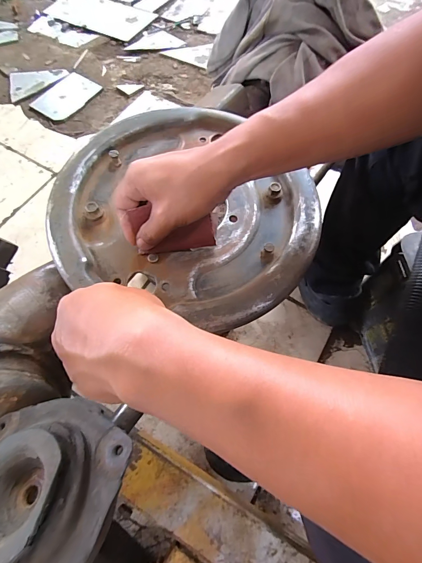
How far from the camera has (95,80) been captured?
3.218 feet

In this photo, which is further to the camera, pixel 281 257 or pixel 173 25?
pixel 173 25

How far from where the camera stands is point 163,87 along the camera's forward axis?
983 mm

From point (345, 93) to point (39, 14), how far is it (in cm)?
135.4

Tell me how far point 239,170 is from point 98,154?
0.20 meters

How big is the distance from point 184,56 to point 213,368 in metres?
1.17

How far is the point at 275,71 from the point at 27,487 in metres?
0.54

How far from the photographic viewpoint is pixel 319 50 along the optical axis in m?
0.44

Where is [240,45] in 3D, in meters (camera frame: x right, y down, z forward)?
(0.045, -0.362, 0.485)

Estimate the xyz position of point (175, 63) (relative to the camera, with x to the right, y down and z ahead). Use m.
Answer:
(-0.114, -0.697, 1.012)

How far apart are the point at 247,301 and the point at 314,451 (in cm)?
18.7

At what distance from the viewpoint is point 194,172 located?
10.52 inches

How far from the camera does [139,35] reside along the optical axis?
1064mm

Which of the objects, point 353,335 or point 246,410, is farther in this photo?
point 353,335

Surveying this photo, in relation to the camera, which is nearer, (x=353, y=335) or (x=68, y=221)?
(x=68, y=221)

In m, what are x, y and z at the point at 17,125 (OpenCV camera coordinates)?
(-0.543, -0.440, 0.889)

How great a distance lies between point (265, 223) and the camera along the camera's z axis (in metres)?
0.36

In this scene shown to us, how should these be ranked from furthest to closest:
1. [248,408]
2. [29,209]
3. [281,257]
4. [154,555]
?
[29,209]
[154,555]
[281,257]
[248,408]

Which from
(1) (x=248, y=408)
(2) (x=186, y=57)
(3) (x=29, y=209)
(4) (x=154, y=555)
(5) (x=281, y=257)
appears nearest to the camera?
(1) (x=248, y=408)

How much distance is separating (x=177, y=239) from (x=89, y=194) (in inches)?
4.91

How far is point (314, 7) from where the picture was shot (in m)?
0.43

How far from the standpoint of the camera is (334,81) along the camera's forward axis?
0.815 feet

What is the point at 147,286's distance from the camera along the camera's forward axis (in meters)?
0.33
